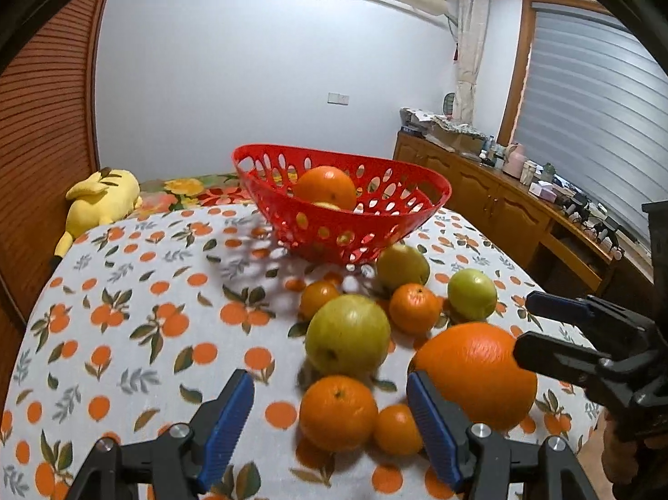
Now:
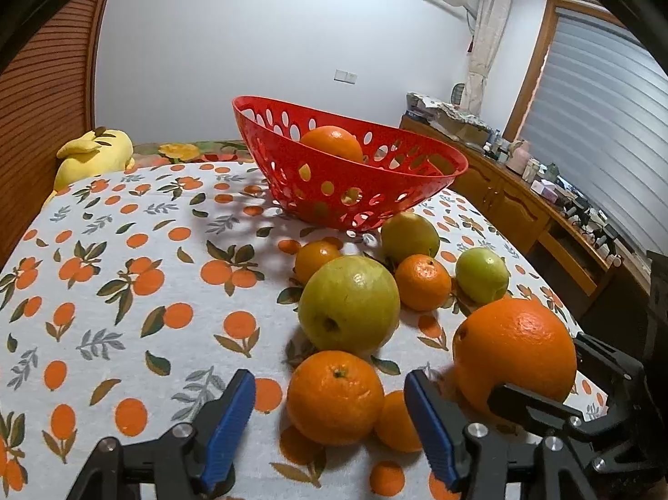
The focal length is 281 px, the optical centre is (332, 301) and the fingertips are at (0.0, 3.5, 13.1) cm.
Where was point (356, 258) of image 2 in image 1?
[350, 298]
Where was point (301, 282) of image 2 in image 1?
[307, 318]
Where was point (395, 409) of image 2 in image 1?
[390, 421]
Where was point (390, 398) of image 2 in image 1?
[384, 413]
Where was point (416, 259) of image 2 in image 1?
[407, 289]
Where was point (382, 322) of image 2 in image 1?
[372, 351]
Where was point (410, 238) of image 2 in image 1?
[401, 268]
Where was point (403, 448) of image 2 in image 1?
[399, 452]
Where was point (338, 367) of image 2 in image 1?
[337, 389]
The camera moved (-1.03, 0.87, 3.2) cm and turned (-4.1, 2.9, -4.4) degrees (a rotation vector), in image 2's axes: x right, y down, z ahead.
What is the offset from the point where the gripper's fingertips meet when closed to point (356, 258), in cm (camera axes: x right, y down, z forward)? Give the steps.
Same point in image 1: (350, 298)
Lens distortion: small
Corrected for the turn = (350, 298) rotated by (4.1, -2.9, 4.4) degrees = (337, 279)
Shift in y = 279 - 258 = 21 px
Pixels from centre = 279 - 301 = -22 px
Depth = (focal length × move down - pixels from centre × move ahead) / shift = (281 × 0.87 - (-22) × 3.2) / 21 = (244.47 - (-70.4)) / 21 = 314.87 / 21 = 15.0 cm
Right of the camera = (x - centre x) × depth / focal length = (356 - 332) × 15.0 / 281 = 1.3 cm
Down from the camera = (y - centre y) × depth / focal length = (258 - 301) × 15.0 / 281 = -2.3 cm
From the fingertips = (right, down, depth) - fingertips = (1.3, -2.3, 15.0) - (0.0, 3.5, 13.1) = (1.3, -5.8, 1.9) cm
Would the fingertips close on that exact spot? no
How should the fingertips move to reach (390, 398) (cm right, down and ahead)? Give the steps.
Same point in image 1: (384, 413)
Lens distortion: small
Corrected for the turn = (384, 413) rotated by (4.1, -2.9, 4.4) degrees = (361, 393)
Shift in x = 361 - 390 = -29 px
Pixels from centre = 361 - 332 = 29 px
Depth = (focal length × move right - pixels from centre × move ahead) / shift = (281 × (-1.03) - 29 × 3.2) / (-29) = (-289.43 - 92.8) / (-29) = -382.23 / (-29) = 13.2 cm
Right of the camera ≈ 2.9 cm
Down from the camera ≈ 4.9 cm
From the fingertips = (right, down, depth) - fingertips = (2.9, 4.9, 13.2) - (0.0, 3.5, 13.1) = (2.9, 1.4, 0.1) cm
Would the fingertips close on that exact spot? maybe
